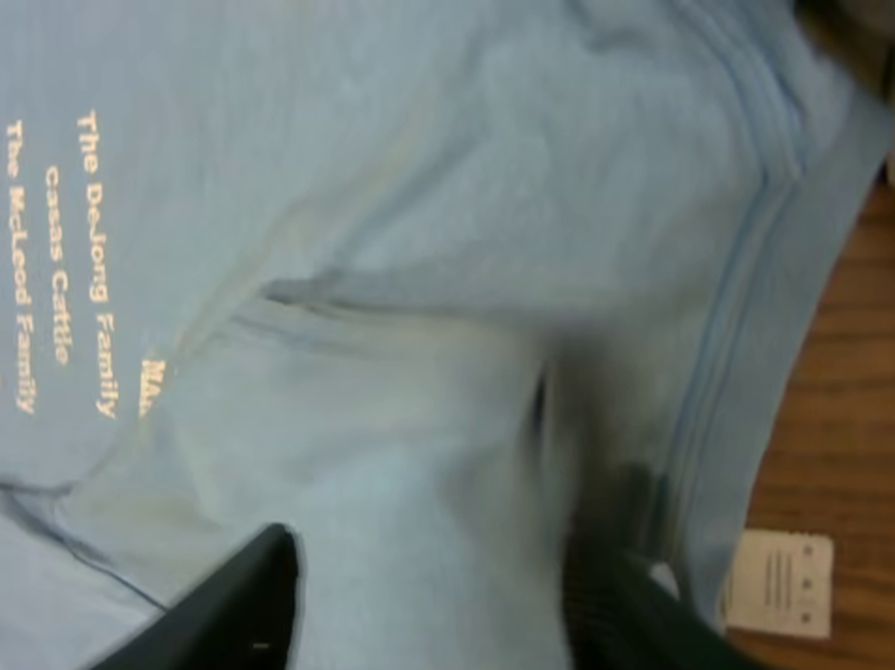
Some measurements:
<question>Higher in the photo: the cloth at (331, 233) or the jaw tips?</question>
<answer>the cloth at (331, 233)</answer>
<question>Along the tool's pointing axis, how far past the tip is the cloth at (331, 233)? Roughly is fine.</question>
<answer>5 inches</answer>
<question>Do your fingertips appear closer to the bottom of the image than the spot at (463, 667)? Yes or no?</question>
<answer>no</answer>
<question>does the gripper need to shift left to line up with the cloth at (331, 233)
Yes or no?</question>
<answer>yes</answer>
